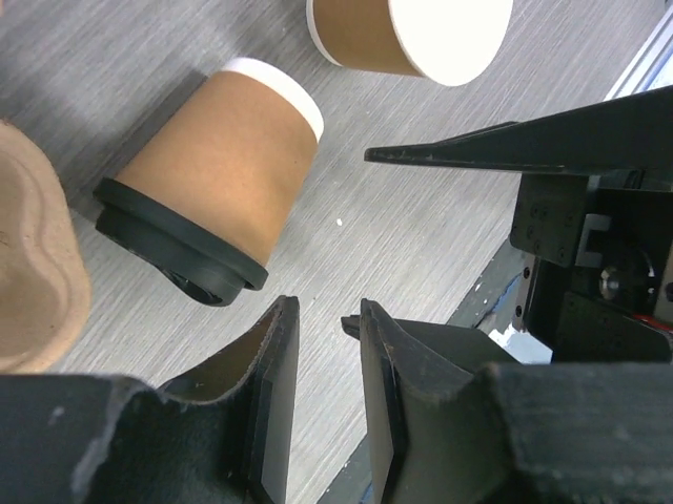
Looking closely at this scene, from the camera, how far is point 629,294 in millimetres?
148

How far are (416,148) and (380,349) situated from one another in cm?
10.3

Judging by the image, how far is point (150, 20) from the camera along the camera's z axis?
8.06 inches

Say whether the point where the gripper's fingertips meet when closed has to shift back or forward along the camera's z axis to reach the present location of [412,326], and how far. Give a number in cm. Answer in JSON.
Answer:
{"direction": "forward", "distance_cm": 5.9}

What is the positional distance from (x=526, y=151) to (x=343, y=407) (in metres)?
0.297

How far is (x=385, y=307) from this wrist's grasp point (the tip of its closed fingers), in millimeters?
227

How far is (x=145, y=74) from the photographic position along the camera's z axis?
210mm

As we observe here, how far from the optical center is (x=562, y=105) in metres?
0.443

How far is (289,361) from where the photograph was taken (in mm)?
113

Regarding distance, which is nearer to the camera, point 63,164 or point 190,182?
point 190,182

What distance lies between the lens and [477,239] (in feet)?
1.387

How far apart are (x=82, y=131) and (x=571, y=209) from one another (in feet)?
0.743

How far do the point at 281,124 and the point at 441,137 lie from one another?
20.0cm

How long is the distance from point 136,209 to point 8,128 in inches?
1.78

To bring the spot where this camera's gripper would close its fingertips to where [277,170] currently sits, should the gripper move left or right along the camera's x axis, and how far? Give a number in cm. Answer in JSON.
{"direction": "left", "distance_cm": 2.4}

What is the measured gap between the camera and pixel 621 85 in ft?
1.670

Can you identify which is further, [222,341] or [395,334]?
[222,341]

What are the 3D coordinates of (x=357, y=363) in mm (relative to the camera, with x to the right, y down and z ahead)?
(18, 98, 369)

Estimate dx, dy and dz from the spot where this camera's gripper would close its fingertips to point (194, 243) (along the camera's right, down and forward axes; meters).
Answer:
(-0.052, -0.023, 0.011)

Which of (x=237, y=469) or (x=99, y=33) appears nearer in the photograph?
(x=237, y=469)

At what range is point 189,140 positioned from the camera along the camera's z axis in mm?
173

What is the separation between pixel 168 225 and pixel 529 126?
136mm

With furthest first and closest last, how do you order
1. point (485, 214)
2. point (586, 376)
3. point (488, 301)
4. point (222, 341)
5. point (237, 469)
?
point (488, 301), point (485, 214), point (222, 341), point (237, 469), point (586, 376)

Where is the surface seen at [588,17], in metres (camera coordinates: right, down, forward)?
(0.261, -0.247, 0.425)

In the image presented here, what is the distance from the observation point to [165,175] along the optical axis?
166mm

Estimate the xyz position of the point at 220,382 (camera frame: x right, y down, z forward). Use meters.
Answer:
(-0.021, 0.023, 0.074)

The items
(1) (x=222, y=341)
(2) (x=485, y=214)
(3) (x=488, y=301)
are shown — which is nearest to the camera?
(1) (x=222, y=341)
